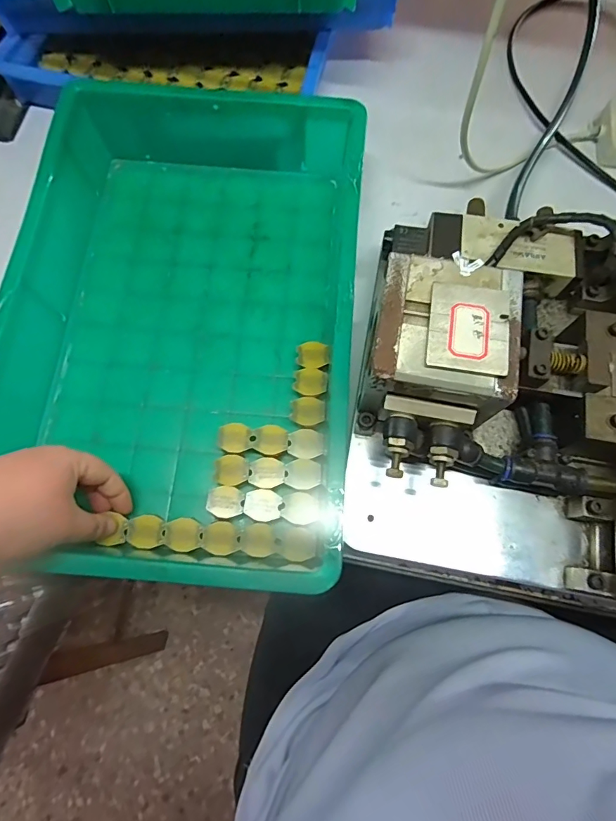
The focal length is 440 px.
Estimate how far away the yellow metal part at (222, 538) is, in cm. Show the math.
Edges: (201, 541), (238, 541)
True span: about 3.0 cm
Apparent span = 238 - 201 = 37 px
Depth = focal length * true span / apparent span = 440 * 3.0 / 37 = 35.7 cm
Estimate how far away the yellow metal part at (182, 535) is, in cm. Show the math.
Edges: (163, 534), (201, 534)
True span: about 3.1 cm
Apparent span = 201 - 163 = 38 px
Depth = focal length * true span / apparent span = 440 * 3.1 / 38 = 35.9 cm
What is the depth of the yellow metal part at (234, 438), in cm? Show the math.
Edges: (218, 438), (255, 438)
True span: about 3.2 cm
Apparent span = 255 - 218 = 37 px
Depth = focal length * true span / apparent span = 440 * 3.2 / 37 = 38.1 cm
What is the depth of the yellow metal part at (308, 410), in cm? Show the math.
Edges: (291, 412), (325, 412)
True span: about 3.0 cm
Apparent span = 325 - 291 = 34 px
Depth = focal length * true span / apparent span = 440 * 3.0 / 34 = 38.8 cm
